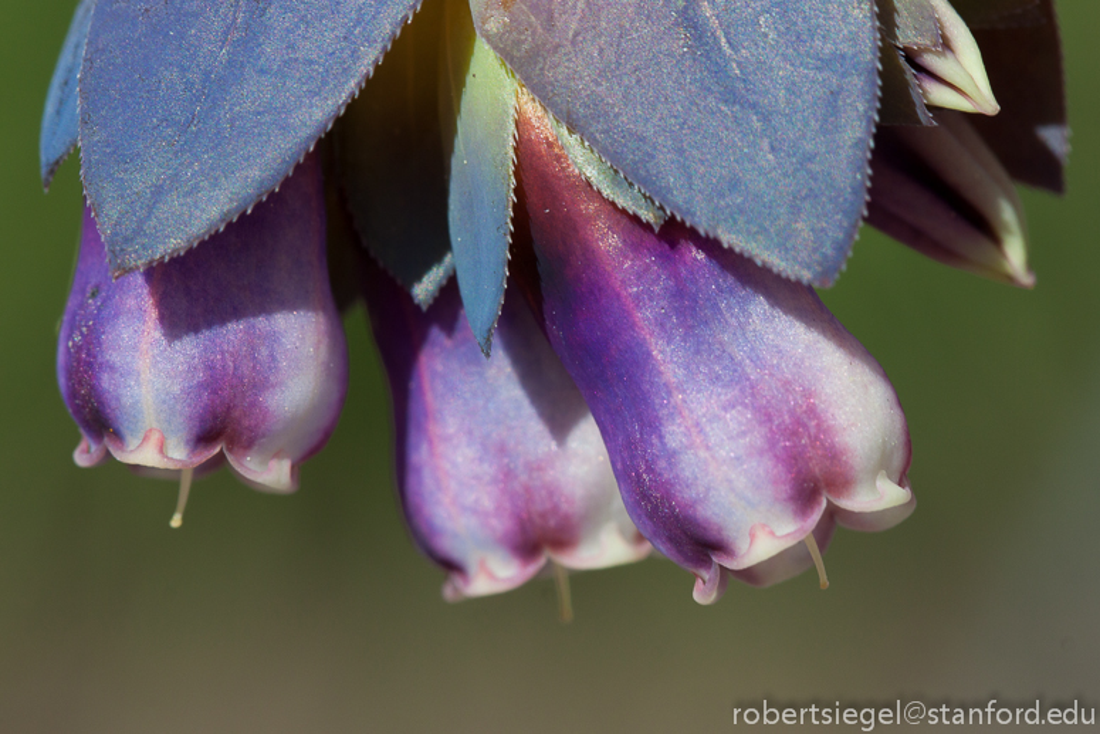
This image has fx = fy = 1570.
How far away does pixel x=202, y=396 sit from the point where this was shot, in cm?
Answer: I'd estimate 6.9 centimeters.
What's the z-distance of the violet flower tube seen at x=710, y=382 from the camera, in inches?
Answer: Estimated at 2.6 inches.
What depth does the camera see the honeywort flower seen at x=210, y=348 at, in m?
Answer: It's 0.069 meters away.
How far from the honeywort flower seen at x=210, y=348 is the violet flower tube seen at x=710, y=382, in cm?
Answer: Just about 2.2 centimeters.
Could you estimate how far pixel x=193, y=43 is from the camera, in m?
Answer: 0.065 meters, roughly.
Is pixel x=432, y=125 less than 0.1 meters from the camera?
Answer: Yes.
